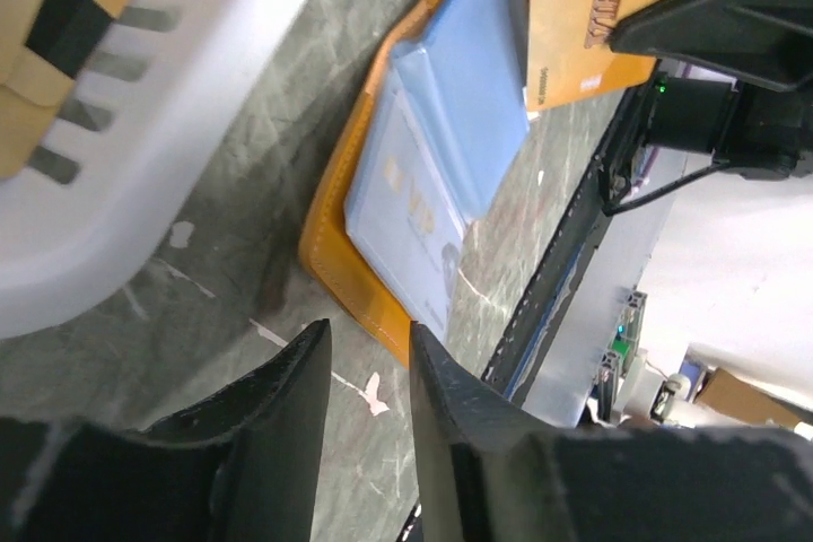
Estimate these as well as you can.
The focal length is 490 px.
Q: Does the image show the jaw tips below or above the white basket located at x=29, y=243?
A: below
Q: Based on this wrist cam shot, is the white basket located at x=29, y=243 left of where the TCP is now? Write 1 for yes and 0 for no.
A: 1
